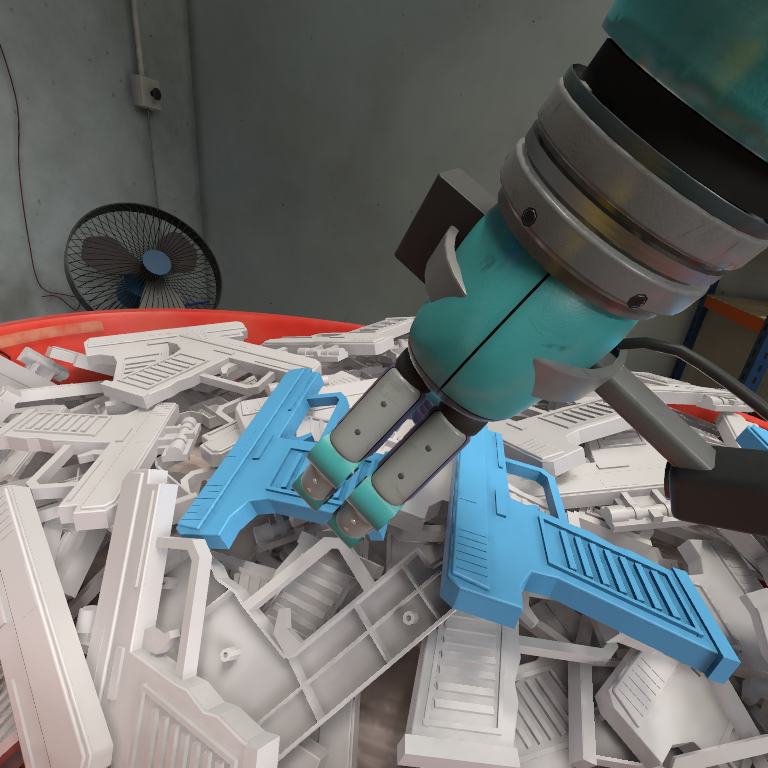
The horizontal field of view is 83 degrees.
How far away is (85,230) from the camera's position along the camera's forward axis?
1394mm

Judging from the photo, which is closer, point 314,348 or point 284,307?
point 314,348

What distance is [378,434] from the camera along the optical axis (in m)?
0.138

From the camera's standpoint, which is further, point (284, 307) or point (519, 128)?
point (284, 307)

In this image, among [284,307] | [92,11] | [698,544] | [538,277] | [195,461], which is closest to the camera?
[538,277]

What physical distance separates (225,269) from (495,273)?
2110mm

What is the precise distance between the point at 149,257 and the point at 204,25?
108.3cm

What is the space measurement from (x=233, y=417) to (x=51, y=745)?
10.65 inches

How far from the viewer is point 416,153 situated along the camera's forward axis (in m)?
1.652

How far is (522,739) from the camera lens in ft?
0.710

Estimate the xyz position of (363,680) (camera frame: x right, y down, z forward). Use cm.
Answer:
(-1.0, 14.0, 20.5)

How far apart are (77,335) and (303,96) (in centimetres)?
149.4

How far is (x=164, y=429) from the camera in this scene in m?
0.354

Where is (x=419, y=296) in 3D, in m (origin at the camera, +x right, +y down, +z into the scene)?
(0.151, -0.373, 1.853)

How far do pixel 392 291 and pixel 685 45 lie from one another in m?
1.834

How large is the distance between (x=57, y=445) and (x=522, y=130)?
171.4 cm

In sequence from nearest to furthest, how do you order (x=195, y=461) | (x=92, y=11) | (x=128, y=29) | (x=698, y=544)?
(x=698, y=544) < (x=195, y=461) < (x=92, y=11) < (x=128, y=29)

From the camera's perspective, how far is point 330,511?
0.722 feet

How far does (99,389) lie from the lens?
487 millimetres

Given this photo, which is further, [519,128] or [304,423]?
[519,128]

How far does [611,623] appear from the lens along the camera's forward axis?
0.190 m

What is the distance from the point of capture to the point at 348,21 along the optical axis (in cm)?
154.4

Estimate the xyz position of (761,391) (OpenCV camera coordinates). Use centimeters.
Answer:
(146.7, 2.9, 168.9)
